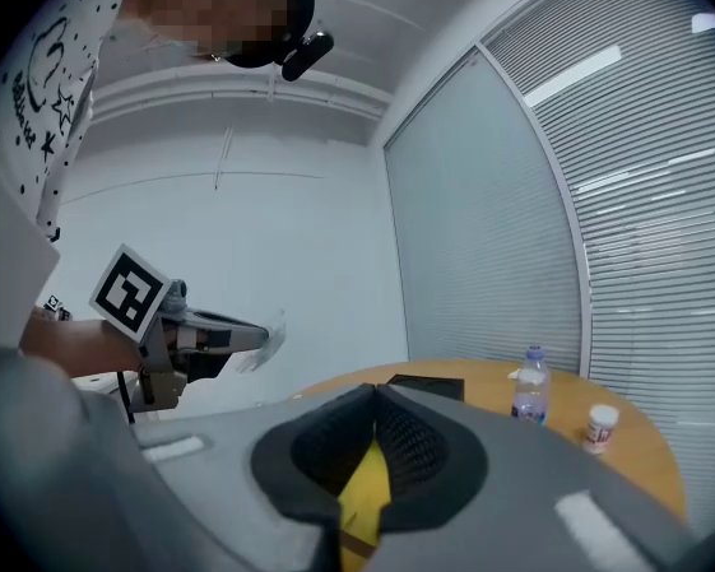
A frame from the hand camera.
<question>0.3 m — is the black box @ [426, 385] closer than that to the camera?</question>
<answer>No</answer>
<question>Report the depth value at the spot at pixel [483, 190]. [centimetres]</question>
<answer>73.9 cm</answer>
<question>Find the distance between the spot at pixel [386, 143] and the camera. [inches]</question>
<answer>56.3 in</answer>
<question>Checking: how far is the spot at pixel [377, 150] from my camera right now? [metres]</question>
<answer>1.566 m</answer>
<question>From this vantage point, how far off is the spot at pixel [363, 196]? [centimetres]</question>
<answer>167.3 cm</answer>
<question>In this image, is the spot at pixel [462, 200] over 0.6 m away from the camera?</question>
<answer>Yes</answer>
